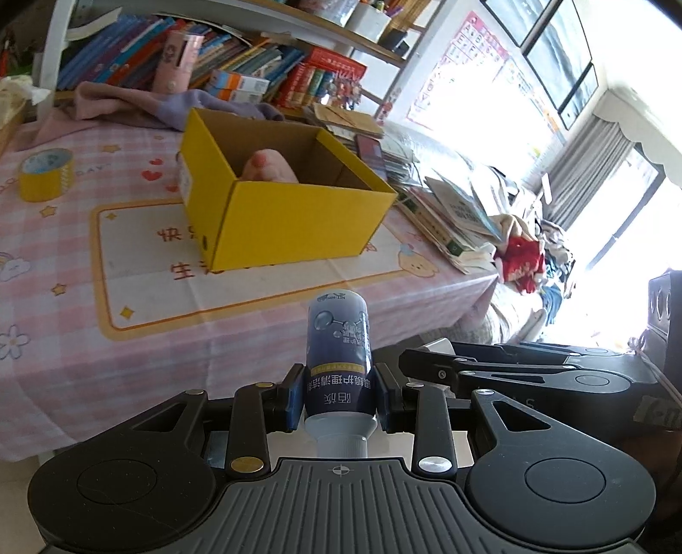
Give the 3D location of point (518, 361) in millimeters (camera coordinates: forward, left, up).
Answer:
(197, -126, -59)

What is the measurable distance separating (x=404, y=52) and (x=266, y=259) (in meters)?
0.867

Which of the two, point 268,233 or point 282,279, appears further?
point 282,279

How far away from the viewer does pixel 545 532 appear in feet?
0.108

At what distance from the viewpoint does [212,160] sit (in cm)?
31.3

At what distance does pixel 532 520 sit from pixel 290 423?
0.253 ft

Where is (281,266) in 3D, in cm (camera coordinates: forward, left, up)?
(40.5, 7.5, 1.4)

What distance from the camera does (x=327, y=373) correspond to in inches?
5.02

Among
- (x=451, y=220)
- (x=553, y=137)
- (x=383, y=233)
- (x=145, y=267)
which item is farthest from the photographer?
(x=553, y=137)

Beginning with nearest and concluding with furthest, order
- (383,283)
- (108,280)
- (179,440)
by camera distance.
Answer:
(179,440), (108,280), (383,283)

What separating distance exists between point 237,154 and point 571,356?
0.509 m

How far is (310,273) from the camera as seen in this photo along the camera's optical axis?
42.0cm

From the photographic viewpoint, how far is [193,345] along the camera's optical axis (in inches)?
10.82

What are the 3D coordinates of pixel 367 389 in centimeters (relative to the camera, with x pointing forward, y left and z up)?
(12.5, -1.1, -4.6)

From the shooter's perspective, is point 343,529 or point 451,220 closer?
point 343,529

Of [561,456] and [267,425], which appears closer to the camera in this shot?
[561,456]

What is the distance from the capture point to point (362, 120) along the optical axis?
80.1cm

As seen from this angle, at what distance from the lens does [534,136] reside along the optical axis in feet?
7.165

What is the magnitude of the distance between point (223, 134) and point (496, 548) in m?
0.521

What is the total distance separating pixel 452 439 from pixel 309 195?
1.004 feet

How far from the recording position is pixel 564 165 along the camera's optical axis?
2846 mm

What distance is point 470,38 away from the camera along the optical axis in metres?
1.162

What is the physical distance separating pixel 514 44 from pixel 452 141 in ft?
2.529
